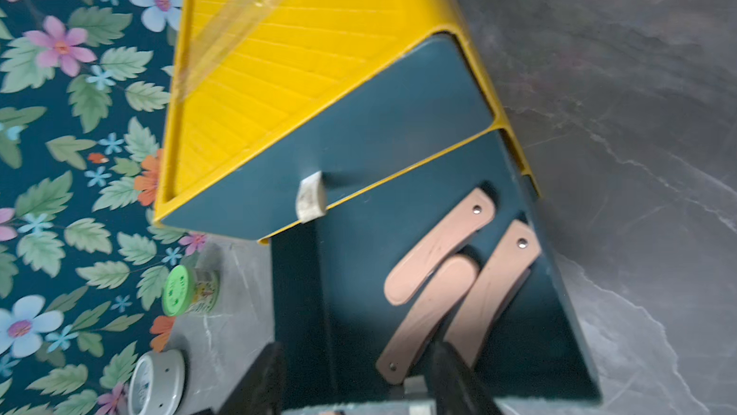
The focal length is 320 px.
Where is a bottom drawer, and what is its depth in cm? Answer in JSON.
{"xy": [335, 258], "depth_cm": 27.4}
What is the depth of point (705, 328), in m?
0.199
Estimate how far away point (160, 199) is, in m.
0.184
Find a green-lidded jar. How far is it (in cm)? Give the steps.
Location: (193, 285)
Endpoints: (163, 290), (218, 290)
Size in pixels = 218 - 163 = 55 px
True size ~ 8.4 cm
Distance from the camera = focal length * true size / size in pixels = 320 * 8.4 / 55 = 48.9 cm
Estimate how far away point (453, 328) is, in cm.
20.1
